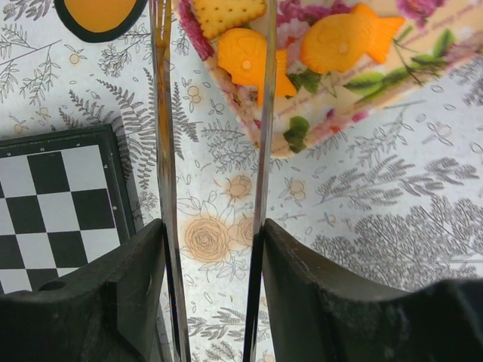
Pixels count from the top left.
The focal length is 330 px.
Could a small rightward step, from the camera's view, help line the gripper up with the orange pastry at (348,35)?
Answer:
yes
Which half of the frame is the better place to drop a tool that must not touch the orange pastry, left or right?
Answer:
left
